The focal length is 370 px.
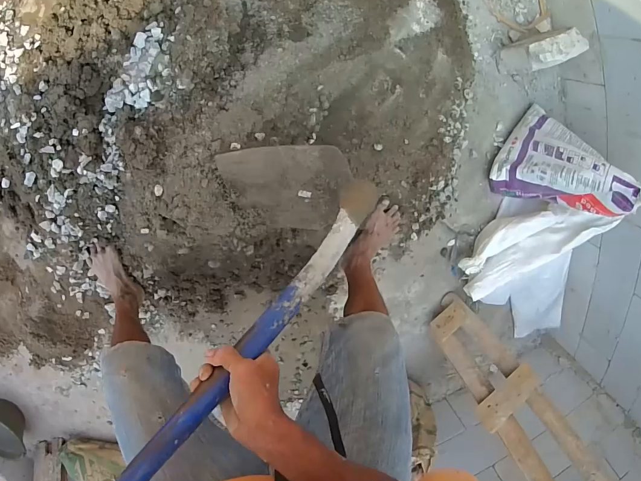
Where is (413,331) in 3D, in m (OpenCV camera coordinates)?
(0.335, 0.320, 1.269)

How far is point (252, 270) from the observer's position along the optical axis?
3.155 feet

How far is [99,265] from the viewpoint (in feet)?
2.76

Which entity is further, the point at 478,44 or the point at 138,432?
the point at 478,44

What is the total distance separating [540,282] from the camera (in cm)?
131.8

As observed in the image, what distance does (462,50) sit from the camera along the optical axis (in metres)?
0.92

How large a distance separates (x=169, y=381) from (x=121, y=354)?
0.325 feet

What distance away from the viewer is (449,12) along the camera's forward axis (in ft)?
2.87

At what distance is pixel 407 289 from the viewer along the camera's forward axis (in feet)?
3.94

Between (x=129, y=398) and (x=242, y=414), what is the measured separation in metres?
0.27

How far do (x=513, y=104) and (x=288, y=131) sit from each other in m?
0.78

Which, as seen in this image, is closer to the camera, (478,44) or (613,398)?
(478,44)

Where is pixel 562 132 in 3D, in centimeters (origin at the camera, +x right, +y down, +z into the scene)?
(71.8, -32.8, 88.8)

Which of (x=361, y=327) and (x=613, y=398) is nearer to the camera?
(x=361, y=327)

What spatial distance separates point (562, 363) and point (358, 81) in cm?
154.6

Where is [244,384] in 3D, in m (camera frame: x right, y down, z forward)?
(-0.077, 0.148, 0.355)

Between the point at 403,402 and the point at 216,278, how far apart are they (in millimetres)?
591

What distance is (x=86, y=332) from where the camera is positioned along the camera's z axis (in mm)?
914

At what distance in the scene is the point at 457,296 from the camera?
4.065ft

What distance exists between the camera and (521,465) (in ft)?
2.73

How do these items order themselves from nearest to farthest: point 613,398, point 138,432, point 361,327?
point 138,432, point 361,327, point 613,398

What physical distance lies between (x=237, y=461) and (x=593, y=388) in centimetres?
161.9

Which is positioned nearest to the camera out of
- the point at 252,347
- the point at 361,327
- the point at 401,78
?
the point at 252,347
